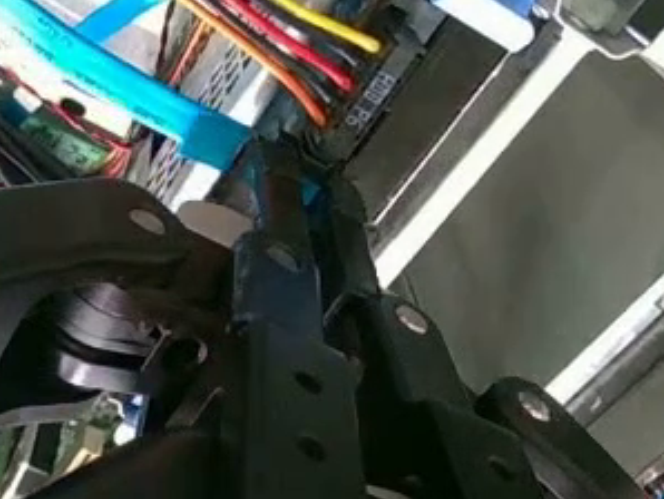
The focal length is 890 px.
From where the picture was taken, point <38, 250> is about 93 mm away.
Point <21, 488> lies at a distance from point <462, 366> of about 157 mm.
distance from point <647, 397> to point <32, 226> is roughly 123 mm
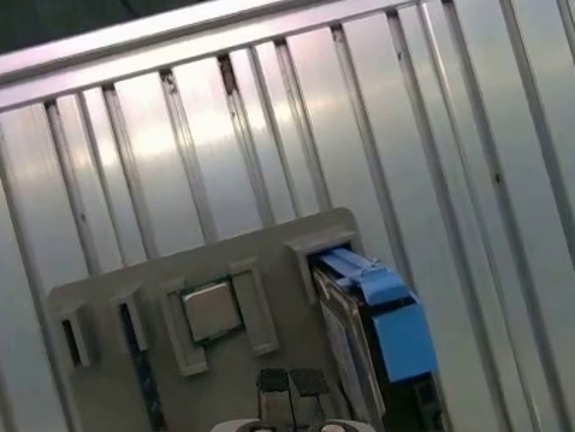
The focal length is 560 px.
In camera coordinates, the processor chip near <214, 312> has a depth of 360 mm.
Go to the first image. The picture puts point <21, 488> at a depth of 293 mm.
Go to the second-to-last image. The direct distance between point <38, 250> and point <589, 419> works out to 119 mm.
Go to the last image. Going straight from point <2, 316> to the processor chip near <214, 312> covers 142 mm.
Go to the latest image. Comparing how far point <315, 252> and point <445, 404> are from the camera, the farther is point <445, 404>.
